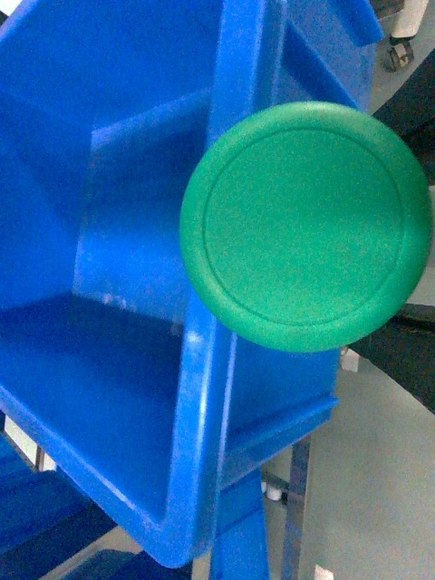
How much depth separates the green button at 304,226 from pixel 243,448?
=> 10.3 cm
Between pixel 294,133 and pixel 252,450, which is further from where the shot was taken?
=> Pixel 252,450
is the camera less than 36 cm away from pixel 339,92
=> Yep
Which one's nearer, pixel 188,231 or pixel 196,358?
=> Pixel 188,231
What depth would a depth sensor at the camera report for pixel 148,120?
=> 47.7 cm
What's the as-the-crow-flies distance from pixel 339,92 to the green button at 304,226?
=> 17.8 cm
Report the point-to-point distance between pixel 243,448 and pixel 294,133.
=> 14.6 cm
